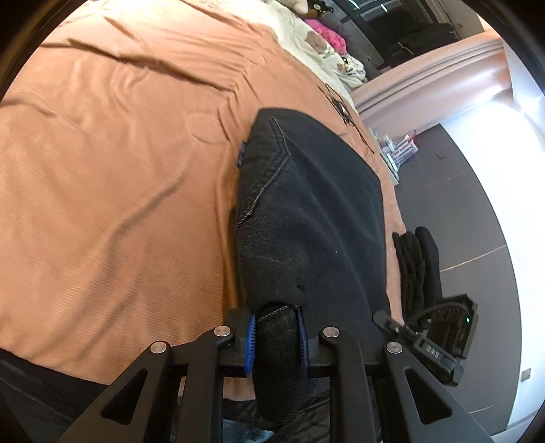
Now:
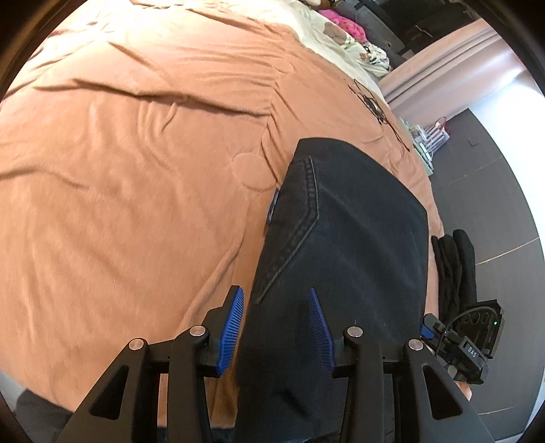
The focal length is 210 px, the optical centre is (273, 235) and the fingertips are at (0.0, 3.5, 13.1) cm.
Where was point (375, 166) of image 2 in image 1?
[331, 135]
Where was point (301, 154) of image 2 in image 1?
[264, 116]
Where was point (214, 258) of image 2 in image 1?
[149, 186]
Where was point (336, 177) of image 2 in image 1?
[297, 134]
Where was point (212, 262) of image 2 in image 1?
[145, 189]
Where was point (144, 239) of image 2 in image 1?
[90, 159]
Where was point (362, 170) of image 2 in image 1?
[319, 135]
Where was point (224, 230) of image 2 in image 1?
[165, 166]
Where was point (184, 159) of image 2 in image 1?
[143, 107]
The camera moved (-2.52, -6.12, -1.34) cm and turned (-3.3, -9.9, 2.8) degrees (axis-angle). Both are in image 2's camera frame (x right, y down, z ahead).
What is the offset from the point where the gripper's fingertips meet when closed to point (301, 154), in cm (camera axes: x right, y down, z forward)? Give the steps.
Same point in image 1: (264, 116)
Lens distortion: too large to triangulate
Estimated depth ~ 20.6 cm
Right of the camera ~ 2.9 cm
Down from the camera ~ -8.5 cm
From the fingertips = (right, down, depth) - fingertips = (2.9, -8.5, 20.6) - (0.0, 3.5, 13.1) = (2.9, -12.0, 7.5) cm
Would closing now pinch that exact spot? no
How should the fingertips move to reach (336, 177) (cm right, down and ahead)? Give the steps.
Same point in image 1: (297, 134)
Lens distortion: too large to triangulate
Estimated depth ~ 19.5 cm
Right of the camera ~ 6.2 cm
Down from the camera ~ -5.7 cm
From the fingertips = (right, down, depth) - fingertips = (6.2, -5.7, 19.5) - (0.0, 3.5, 13.1) = (6.2, -9.2, 6.4) cm
Would closing now pinch that exact spot? no
